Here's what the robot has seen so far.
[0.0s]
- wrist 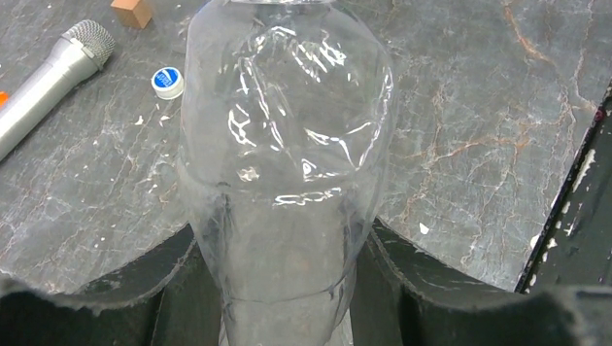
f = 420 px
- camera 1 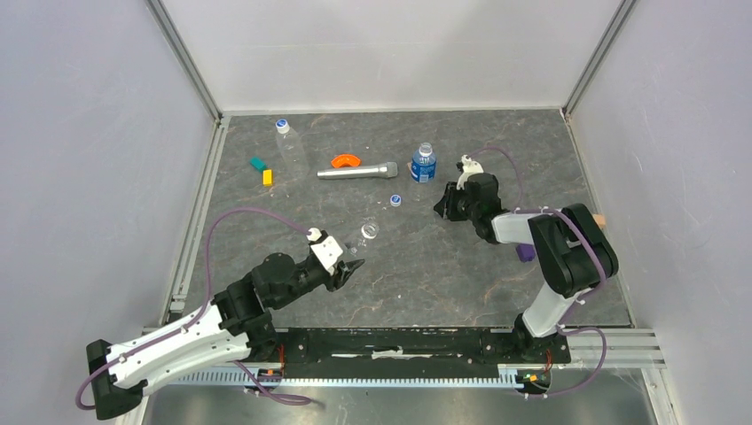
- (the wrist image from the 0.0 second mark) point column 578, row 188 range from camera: 33.7cm
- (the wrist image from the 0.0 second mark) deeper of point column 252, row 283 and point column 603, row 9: point column 603, row 9
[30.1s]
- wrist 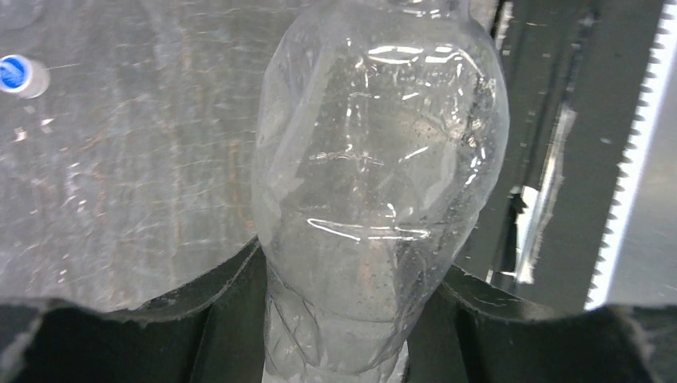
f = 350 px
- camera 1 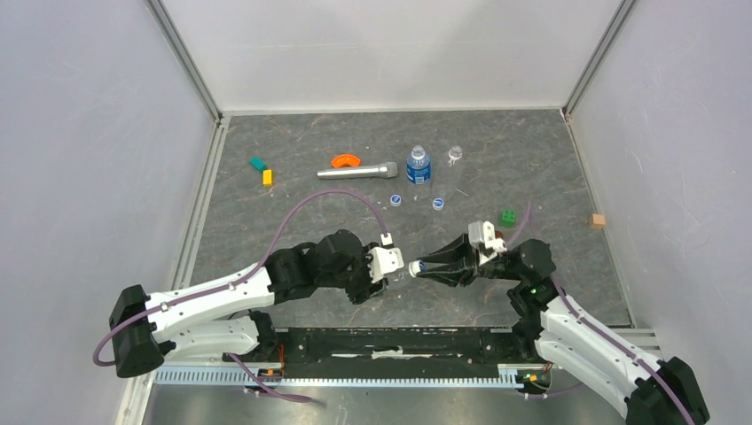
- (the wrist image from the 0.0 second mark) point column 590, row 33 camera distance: 40.5cm
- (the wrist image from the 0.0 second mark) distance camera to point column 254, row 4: 8.3cm
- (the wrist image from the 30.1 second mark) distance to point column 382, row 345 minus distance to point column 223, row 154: -18.8cm
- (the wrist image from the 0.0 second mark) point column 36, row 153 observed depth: 39.5cm
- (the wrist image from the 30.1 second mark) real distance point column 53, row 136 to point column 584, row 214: 42.4cm
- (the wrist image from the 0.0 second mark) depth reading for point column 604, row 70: 38.5cm
